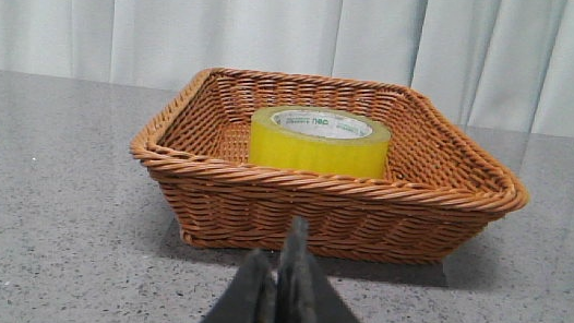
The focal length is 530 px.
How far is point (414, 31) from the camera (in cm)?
75.4
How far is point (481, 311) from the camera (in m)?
0.32
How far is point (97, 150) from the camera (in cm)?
51.0
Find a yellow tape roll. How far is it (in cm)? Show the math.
Location: (321, 140)
Endpoints: (251, 132), (386, 148)
Span in the image = sqrt((386 - 251)^2 + (148 - 132)^2) = 136 px
True span: about 10.4 cm
Distance from the camera = focal length * true span / span in the image = 530 * 10.4 / 136 = 40.5 cm
